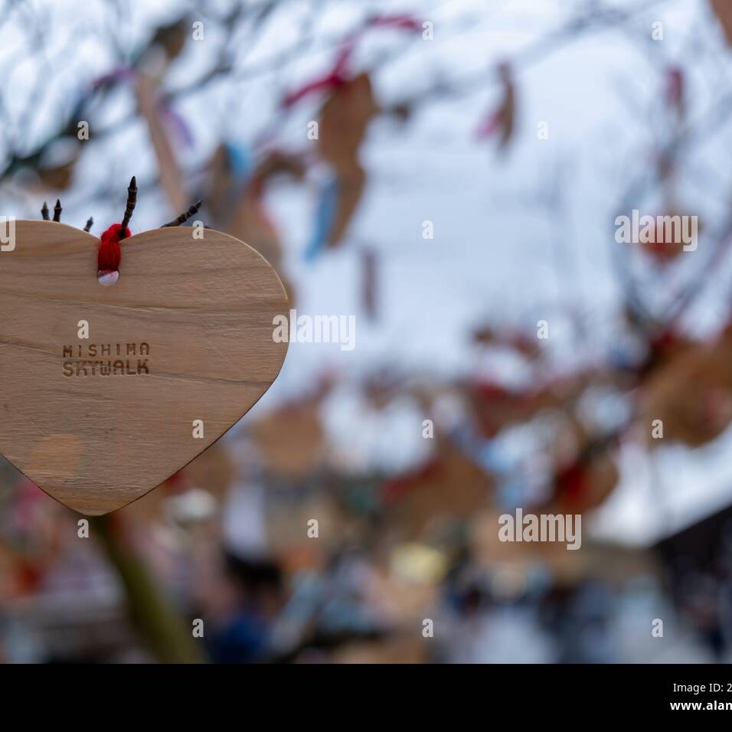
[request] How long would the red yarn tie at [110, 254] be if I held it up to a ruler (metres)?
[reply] 0.015 metres
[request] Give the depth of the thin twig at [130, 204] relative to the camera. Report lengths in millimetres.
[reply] 322 millimetres
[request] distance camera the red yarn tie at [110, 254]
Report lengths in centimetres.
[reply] 33.6 centimetres
